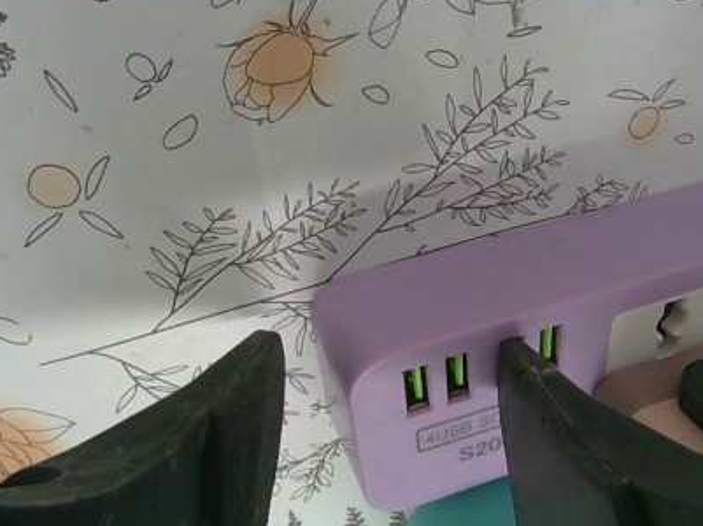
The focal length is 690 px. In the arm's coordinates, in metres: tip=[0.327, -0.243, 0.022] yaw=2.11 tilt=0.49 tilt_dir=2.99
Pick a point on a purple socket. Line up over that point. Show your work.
Purple socket: pixel (440, 314)
Where the gripper would land: (386, 349)
Offset right in the image ≈ 0.010 m
Offset up in the image ≈ 0.009 m
Image right, in the arm's axes = (cos(yaw), sin(yaw)) = (cos(2.11), sin(2.11)) = (-0.513, 0.858)
Image up, in the arm's axes = (-sin(yaw), cos(yaw)) = (-0.858, -0.513)
Move = offset right * image right + offset up * image up = 0.010 * (-0.513, 0.858) + 0.009 * (-0.858, -0.513) = (-0.013, 0.004) m
Goal = tip + move = (0.327, -0.243) + (-0.013, 0.004) = (0.314, -0.239) m
Distance to move = sqrt((-0.013)^2 + 0.004^2) = 0.014 m
Lined up before moving (within 0.02 m)? 0.014 < 0.02, so yes
